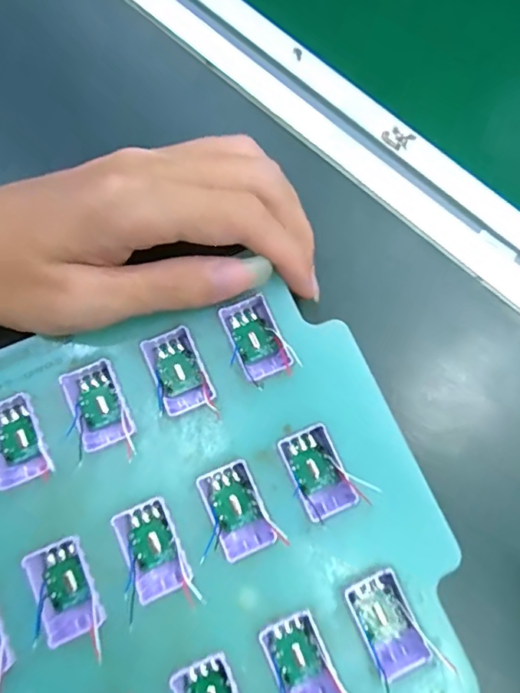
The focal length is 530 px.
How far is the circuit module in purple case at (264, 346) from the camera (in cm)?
20.8
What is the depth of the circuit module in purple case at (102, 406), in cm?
19.9
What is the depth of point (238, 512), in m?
0.19
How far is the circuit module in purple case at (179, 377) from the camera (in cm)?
20.4
